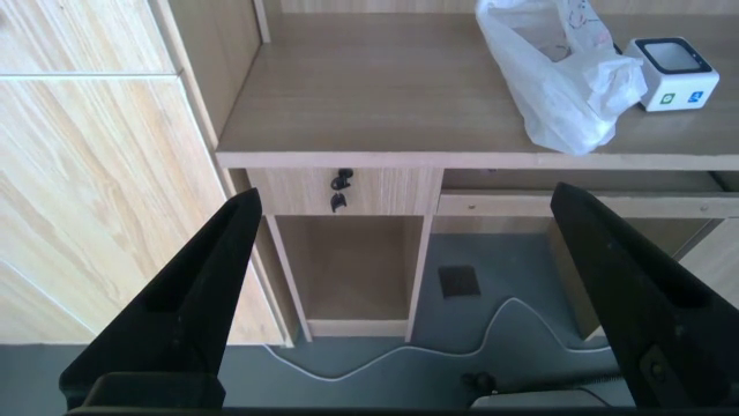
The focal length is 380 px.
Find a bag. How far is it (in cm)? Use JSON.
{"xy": [575, 84], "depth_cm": 44.2}
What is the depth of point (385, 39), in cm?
69.2
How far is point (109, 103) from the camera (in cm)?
42.7
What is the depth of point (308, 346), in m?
0.99
